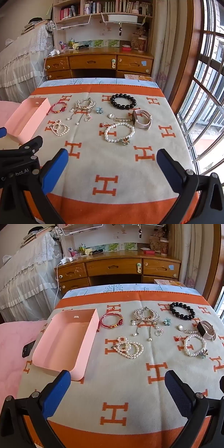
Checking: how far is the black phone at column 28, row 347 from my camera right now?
48.1 centimeters
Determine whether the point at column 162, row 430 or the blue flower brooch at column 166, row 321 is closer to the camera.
the point at column 162, row 430
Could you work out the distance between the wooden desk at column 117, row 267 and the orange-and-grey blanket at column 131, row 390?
94.7 centimeters
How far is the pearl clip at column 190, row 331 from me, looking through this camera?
25.5 centimeters
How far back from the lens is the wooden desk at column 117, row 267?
83.1 centimeters
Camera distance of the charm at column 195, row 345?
22.6 centimeters
